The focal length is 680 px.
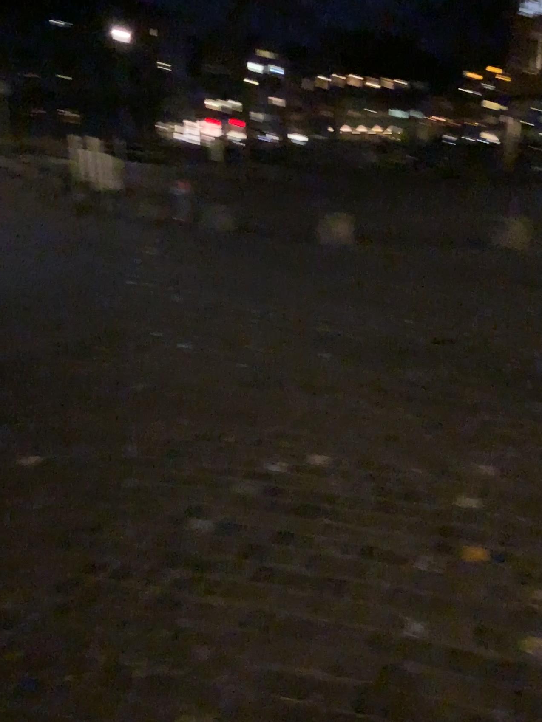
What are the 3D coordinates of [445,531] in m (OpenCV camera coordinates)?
(0.59, 0.58, 2.29)

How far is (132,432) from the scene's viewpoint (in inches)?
126

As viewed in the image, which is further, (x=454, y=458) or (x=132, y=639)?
(x=454, y=458)

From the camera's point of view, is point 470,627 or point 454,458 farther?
point 454,458

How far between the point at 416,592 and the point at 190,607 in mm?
662

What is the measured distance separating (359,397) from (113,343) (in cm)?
189

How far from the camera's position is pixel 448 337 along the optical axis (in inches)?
177

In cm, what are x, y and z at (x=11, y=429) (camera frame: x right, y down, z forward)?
(-126, 33, 330)

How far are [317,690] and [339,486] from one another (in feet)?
3.38

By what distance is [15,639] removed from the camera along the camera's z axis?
1876 mm

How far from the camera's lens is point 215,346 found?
446 cm

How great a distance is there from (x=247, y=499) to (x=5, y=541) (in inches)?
34.0

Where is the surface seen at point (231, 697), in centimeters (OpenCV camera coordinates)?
(-9, 81, 165)

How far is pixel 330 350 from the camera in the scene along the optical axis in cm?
431

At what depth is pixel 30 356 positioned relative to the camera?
438cm

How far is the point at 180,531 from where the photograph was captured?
7.80 feet

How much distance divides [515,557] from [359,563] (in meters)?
0.50

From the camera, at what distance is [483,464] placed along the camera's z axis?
2732mm

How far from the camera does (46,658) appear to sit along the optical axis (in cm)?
179

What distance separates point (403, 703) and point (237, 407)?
1.99 meters
